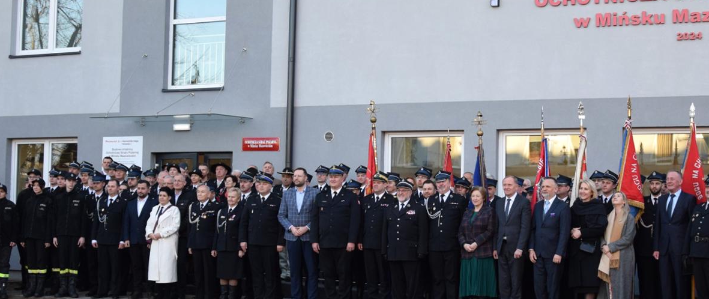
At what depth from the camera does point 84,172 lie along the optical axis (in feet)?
51.1

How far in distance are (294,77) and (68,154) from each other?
4.69 m

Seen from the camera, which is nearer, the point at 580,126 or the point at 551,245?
the point at 551,245

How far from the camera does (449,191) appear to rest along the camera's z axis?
12.7m

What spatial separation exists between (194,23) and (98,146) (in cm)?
266

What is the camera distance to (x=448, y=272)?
12.4 metres

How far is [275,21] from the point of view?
16521mm

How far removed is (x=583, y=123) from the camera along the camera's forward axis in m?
13.5

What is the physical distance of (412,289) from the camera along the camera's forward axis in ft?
41.2

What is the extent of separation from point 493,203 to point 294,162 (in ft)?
15.5

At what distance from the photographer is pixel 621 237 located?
451 inches

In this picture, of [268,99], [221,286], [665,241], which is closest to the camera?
[665,241]

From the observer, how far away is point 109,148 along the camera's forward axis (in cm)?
1776

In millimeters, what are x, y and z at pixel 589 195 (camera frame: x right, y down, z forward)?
(2640, 517, 11649)

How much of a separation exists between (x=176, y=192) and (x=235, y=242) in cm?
161

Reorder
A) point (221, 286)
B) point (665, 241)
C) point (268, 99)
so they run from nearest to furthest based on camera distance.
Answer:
point (665, 241), point (221, 286), point (268, 99)

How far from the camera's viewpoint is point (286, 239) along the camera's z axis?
13.6m

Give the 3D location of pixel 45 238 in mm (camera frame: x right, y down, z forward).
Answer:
(-4345, 1252, 15087)

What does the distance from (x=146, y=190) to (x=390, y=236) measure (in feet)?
12.8

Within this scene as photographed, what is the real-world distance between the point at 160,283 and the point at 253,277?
1.44 m

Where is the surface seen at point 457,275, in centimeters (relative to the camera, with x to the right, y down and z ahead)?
(123, 151, 1248)

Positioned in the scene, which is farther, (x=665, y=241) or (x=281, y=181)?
(x=281, y=181)

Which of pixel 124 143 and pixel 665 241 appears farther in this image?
pixel 124 143
